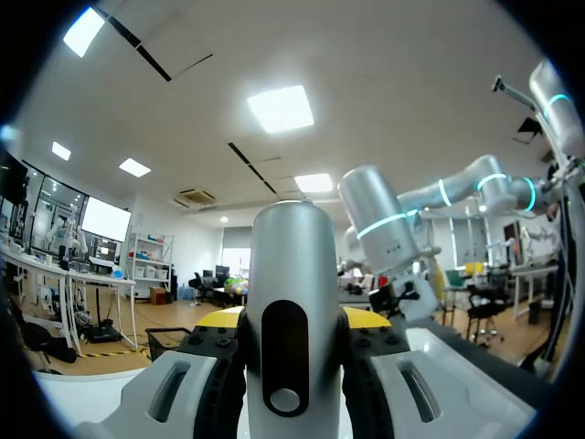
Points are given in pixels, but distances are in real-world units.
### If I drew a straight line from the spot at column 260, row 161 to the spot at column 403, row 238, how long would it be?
9.5 ft.

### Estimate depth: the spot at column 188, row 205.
15.0 ft.

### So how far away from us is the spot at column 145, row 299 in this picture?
10.7 ft.

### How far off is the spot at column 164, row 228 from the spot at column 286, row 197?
11.0 ft.

